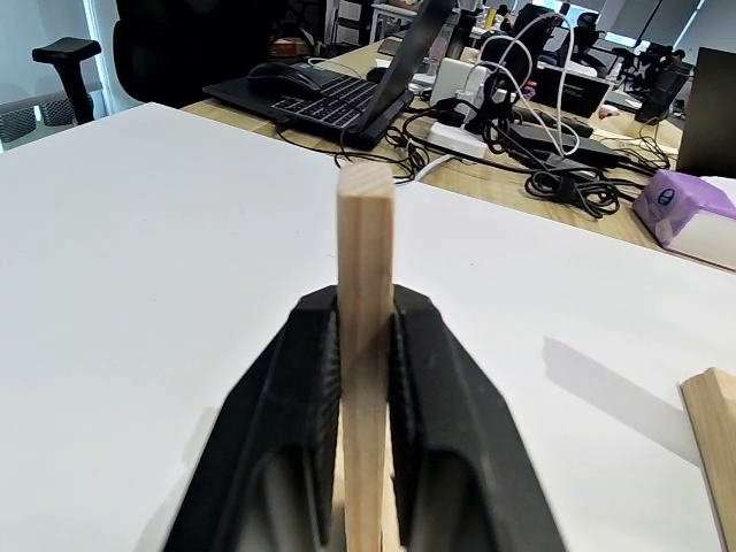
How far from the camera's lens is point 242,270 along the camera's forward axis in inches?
10.16

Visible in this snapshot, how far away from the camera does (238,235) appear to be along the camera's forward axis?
0.289m

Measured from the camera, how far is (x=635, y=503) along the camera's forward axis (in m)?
0.181

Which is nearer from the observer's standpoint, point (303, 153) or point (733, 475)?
point (733, 475)

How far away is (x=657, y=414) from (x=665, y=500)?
65 mm

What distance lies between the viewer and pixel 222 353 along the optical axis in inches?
7.94

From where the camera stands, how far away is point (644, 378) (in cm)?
25.6

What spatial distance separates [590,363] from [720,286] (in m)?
0.279

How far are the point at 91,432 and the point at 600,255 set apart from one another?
46.7cm

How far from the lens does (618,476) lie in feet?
0.628

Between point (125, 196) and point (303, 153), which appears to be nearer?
point (125, 196)

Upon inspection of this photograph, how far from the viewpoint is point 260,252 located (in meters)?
0.278

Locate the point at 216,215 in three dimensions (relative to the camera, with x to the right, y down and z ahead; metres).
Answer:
(-0.130, -0.061, 0.304)

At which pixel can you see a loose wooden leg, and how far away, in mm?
(366, 242), 72 mm

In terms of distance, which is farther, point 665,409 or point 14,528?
point 665,409

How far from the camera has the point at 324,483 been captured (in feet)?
0.207

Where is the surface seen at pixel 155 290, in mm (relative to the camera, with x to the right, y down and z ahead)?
(-137, 3, 227)

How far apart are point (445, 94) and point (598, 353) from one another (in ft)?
1.768
